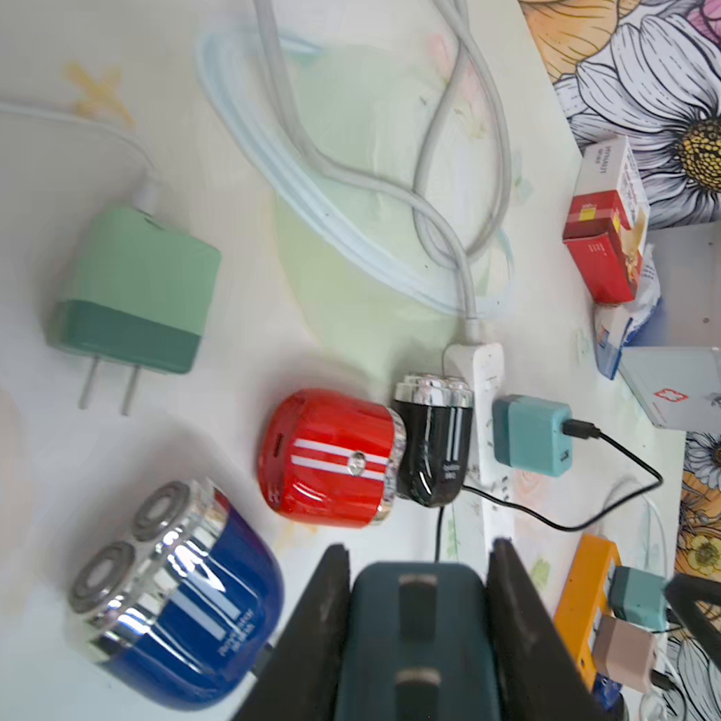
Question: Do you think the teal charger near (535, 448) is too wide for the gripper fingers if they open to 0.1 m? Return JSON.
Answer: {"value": false}

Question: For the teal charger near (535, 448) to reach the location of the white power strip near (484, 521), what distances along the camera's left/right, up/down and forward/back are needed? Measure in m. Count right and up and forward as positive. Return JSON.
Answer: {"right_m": -0.030, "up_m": -0.049, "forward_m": 0.013}

